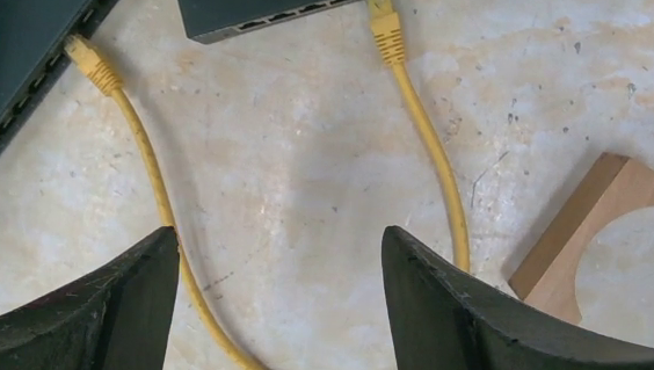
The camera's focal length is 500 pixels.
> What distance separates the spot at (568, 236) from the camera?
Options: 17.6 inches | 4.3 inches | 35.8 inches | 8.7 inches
8.7 inches
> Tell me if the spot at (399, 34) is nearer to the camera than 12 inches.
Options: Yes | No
Yes
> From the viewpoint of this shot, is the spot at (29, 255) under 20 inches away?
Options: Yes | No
Yes
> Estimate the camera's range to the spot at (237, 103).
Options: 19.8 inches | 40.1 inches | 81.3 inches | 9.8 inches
9.8 inches
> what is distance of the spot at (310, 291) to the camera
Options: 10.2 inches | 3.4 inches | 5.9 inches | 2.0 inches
10.2 inches
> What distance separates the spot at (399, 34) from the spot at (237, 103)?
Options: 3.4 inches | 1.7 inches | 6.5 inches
3.4 inches
